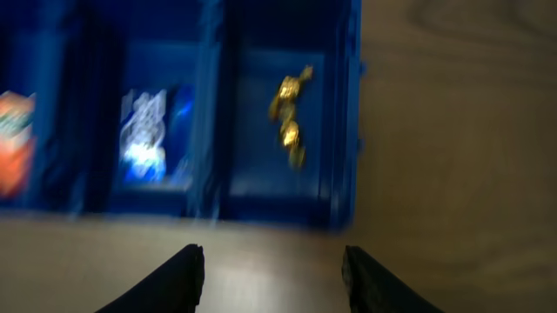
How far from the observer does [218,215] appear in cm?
20.3

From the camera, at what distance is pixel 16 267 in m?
0.236

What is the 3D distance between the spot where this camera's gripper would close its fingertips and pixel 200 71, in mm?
124

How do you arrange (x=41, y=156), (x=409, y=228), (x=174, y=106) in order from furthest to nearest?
(x=409, y=228) → (x=174, y=106) → (x=41, y=156)

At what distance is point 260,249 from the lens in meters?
0.248

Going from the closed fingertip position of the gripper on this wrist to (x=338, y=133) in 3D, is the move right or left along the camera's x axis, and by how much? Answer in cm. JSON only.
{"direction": "right", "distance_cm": 4.2}

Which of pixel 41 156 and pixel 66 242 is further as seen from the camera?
pixel 66 242

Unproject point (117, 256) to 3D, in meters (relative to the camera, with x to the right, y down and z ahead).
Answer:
(-0.135, 0.082, 0.241)

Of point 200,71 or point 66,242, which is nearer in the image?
point 200,71

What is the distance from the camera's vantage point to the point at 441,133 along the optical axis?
0.874 ft

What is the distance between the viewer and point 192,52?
0.257m

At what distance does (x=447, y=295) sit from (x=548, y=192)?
0.138 m

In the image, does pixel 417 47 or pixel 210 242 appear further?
pixel 417 47

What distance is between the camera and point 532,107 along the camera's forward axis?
0.898ft

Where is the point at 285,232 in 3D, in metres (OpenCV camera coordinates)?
(0.007, 0.064, 0.250)

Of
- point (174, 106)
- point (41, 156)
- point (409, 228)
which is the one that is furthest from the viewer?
point (409, 228)

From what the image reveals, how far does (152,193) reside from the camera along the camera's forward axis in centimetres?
23.6

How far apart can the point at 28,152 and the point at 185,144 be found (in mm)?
98

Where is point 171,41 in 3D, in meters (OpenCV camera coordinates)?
(-0.094, -0.106, 0.254)

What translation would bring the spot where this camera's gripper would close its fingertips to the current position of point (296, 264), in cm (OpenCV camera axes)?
(1.7, 6.2, 14.9)

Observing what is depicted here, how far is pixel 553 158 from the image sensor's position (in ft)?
0.886

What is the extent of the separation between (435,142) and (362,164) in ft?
0.242

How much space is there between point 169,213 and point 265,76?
143 mm

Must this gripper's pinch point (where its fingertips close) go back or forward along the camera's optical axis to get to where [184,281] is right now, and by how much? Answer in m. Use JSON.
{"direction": "back", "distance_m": 0.023}

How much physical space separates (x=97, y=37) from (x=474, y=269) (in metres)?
0.370

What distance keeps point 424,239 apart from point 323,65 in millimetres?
183

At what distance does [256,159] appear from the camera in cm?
25.2
